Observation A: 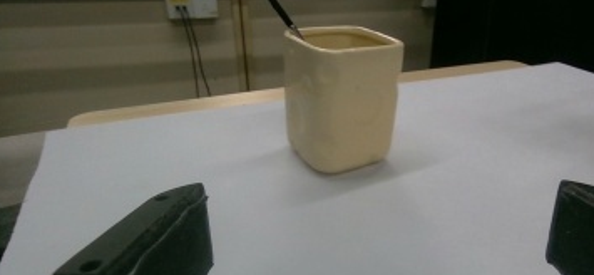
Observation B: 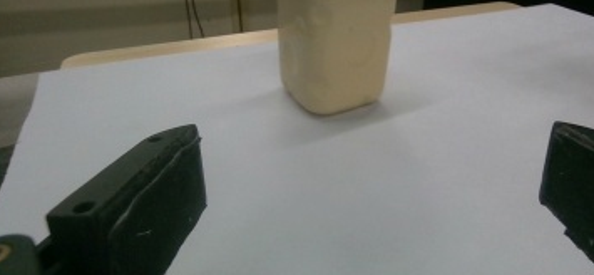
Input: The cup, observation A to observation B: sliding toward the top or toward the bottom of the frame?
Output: toward the top
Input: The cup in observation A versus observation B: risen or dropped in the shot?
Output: dropped
